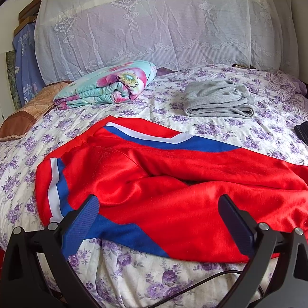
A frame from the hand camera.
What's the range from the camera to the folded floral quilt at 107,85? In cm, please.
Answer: 50.9
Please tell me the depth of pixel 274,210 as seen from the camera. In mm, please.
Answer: 137
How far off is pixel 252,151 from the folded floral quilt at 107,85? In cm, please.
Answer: 53.3
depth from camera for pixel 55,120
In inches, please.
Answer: 18.4
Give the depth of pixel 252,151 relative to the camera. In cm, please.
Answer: 25.2
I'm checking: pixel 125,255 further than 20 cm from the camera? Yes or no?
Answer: no
